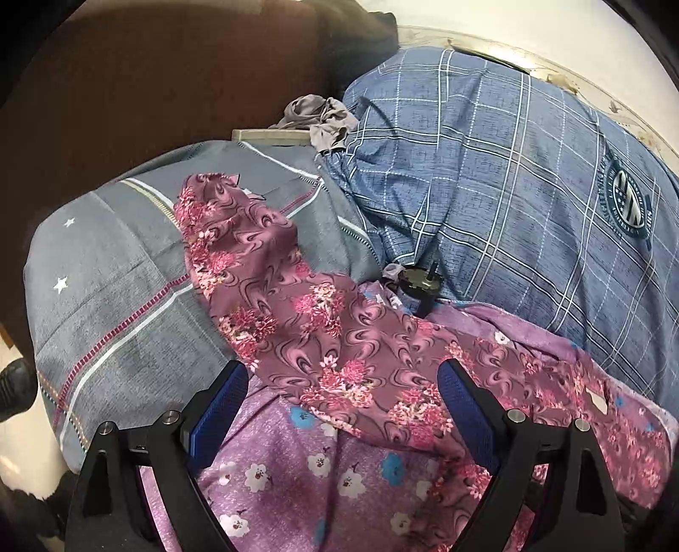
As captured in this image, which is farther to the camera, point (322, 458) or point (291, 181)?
point (291, 181)

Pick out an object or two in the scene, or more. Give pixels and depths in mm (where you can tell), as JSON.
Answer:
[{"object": "grey pillow", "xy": [127, 276], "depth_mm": 178}, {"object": "purple floral sheet", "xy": [297, 467], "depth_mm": 148}, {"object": "blue plaid quilt", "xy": [488, 191], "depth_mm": 234}, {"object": "crumpled grey garment", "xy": [318, 115]}, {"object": "maroon garment", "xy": [340, 340]}, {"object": "brown headboard", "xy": [149, 77]}]

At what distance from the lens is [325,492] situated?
136 mm

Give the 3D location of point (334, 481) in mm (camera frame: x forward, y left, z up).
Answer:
(145, 4, -132)

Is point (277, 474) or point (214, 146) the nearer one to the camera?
point (277, 474)

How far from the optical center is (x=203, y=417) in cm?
6.9

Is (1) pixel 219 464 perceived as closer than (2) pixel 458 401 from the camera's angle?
No

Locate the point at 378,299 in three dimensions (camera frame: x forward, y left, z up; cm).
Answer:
(27.6, -4.0, -1.3)

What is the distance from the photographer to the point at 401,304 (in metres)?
0.277

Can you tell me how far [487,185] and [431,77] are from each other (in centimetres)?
17.4

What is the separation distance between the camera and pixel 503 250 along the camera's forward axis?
0.761 feet

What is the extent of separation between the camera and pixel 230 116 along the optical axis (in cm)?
38.5

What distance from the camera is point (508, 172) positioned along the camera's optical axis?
0.733 feet

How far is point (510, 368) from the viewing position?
224mm

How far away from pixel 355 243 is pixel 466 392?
0.221 meters

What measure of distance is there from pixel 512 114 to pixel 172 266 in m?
0.410

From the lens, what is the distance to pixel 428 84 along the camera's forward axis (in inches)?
9.95

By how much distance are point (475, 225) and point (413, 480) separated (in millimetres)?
241
